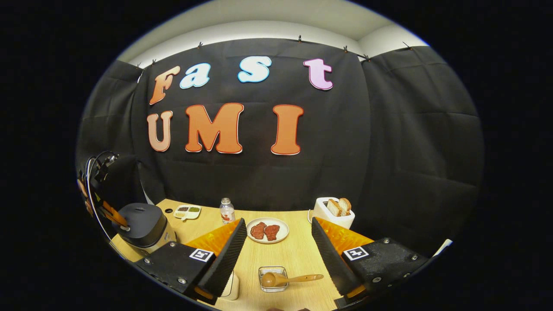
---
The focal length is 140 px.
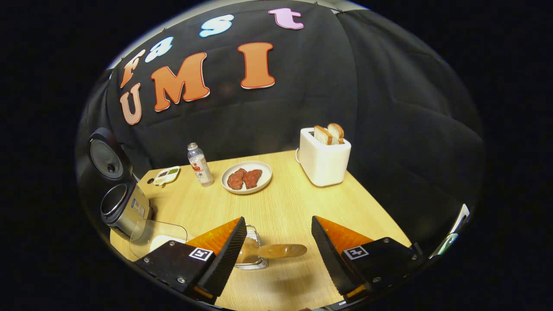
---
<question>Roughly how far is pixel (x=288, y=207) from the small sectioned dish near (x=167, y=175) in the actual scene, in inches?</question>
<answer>25.1</answer>
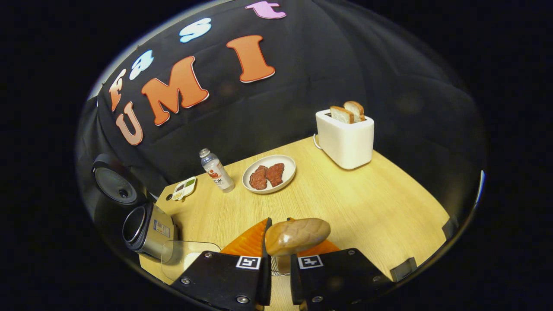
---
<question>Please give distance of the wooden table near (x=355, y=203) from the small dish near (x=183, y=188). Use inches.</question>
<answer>28.6</answer>
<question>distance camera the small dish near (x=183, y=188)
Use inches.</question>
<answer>22.5</answer>
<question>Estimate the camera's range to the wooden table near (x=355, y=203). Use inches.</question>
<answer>11.3</answer>
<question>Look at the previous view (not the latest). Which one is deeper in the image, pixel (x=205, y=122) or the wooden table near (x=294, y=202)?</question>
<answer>pixel (x=205, y=122)</answer>
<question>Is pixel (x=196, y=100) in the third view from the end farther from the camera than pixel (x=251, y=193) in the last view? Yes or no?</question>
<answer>Yes.</answer>
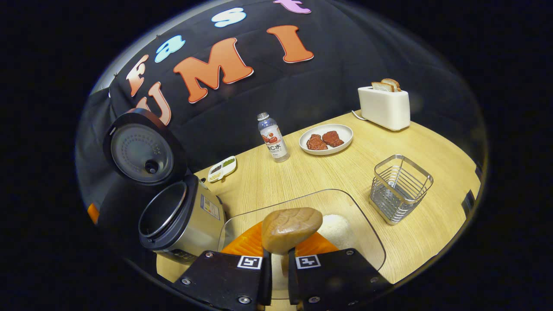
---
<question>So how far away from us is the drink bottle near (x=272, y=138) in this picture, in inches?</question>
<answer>16.9</answer>
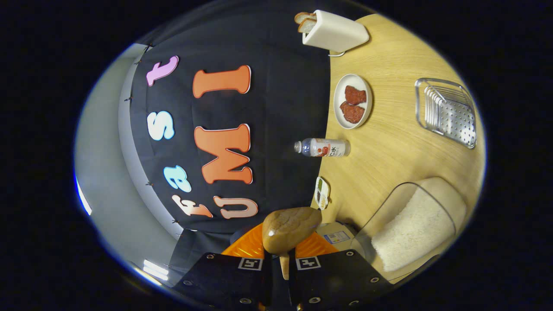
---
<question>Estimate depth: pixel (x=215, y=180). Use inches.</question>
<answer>28.5</answer>
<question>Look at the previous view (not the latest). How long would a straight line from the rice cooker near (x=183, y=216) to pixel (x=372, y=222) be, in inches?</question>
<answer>13.1</answer>
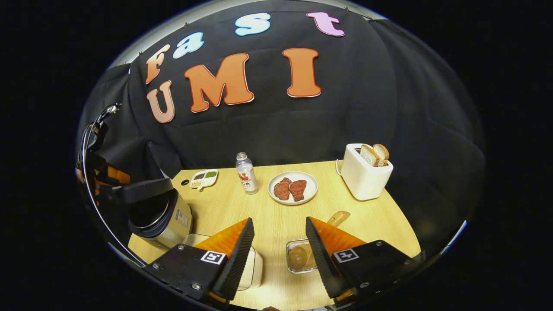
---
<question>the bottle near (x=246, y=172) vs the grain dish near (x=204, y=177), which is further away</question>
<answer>grain dish</answer>
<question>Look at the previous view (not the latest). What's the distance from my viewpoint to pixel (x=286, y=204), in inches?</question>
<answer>32.9</answer>
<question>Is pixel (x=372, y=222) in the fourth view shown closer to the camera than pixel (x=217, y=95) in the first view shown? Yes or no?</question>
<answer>Yes.</answer>
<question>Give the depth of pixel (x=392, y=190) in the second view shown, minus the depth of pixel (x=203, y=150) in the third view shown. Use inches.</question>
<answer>3.2</answer>
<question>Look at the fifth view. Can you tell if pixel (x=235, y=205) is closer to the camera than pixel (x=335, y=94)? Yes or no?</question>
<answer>No.</answer>
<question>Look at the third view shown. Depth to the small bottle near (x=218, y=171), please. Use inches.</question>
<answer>17.1</answer>
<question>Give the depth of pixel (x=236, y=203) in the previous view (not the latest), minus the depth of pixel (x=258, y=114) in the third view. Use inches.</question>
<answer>7.6</answer>
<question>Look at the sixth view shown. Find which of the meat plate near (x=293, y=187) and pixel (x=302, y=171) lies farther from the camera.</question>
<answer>pixel (x=302, y=171)</answer>
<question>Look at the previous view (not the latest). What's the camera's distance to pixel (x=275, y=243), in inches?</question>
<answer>3.1</answer>
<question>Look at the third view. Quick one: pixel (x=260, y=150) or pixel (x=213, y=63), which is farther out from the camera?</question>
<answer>pixel (x=260, y=150)</answer>
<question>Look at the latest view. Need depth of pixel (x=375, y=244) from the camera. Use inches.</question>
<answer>2.4</answer>
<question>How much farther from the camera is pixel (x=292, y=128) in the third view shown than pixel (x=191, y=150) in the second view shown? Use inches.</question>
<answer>9.4</answer>
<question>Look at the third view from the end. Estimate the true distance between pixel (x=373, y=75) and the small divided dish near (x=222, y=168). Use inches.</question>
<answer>39.9</answer>
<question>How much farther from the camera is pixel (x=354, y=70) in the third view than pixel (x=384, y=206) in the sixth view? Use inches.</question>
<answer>5.5</answer>
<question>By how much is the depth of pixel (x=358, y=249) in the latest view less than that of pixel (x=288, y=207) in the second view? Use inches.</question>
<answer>12.3</answer>
